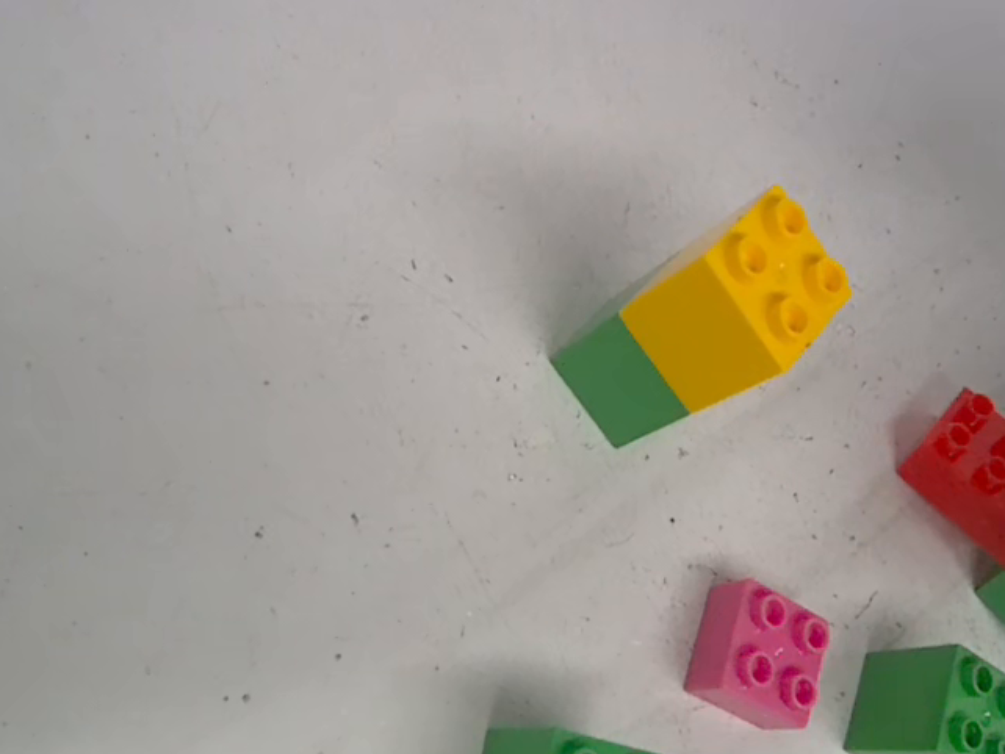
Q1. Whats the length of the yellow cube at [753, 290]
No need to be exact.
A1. 47 millimetres

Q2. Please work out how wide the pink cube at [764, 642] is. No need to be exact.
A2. 37 millimetres

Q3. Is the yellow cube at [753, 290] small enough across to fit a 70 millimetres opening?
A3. yes

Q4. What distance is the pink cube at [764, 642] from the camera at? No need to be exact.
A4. 298 millimetres

